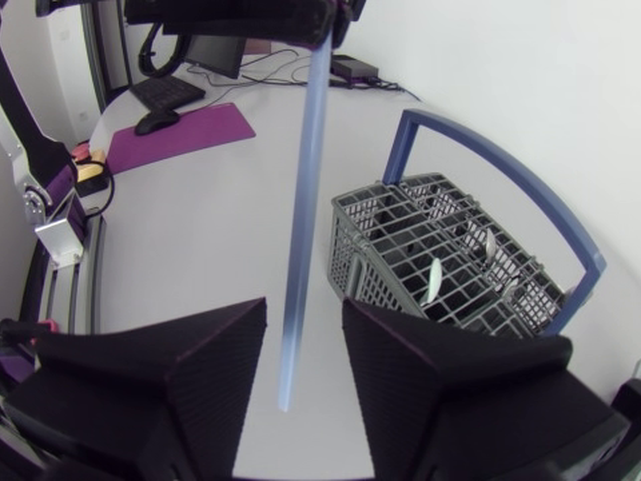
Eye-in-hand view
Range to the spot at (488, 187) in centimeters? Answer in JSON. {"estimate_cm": 54.1}
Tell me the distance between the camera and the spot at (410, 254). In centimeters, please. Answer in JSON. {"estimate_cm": 24.7}
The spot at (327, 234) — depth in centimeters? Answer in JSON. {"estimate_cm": 42.4}
